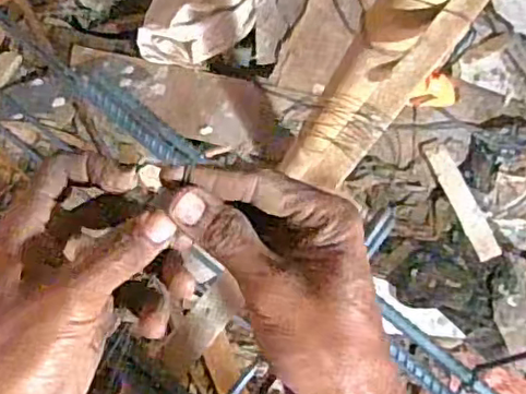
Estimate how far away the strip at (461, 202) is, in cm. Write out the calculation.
Endpoints: (432, 142), (493, 258)
True span ≈ 28.2 cm
Apparent span = √((493 - 432)² + (258 - 142)²) = 131 px
Focal length ≈ 660 px
Distance from the camera = focal length · true span / apparent span = 660 · 28.2 / 131 = 142.1 cm
